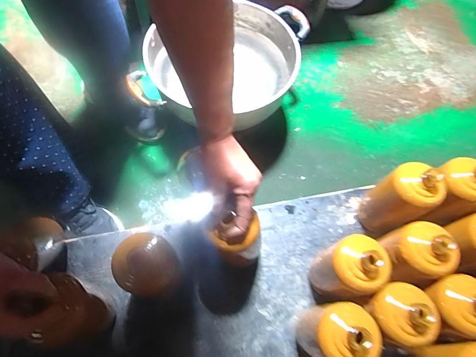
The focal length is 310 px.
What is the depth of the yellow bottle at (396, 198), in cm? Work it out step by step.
Opposite edges: (359, 221), (441, 172)
Actual size ≈ 16.9 cm
Apparent size = √((441 − 359)² + (221 − 172)²) = 96 px
Distance from the camera = focal length × actual size ÷ apparent size = 310 × 16.9 ÷ 96 = 54.6 cm
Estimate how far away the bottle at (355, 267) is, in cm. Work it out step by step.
Opposite edges: (309, 267), (391, 267)
Actual size ≈ 13.1 cm
Apparent size = 391 − 309 = 82 px
Distance from the camera = focal length × actual size ÷ apparent size = 310 × 13.1 ÷ 82 = 49.5 cm
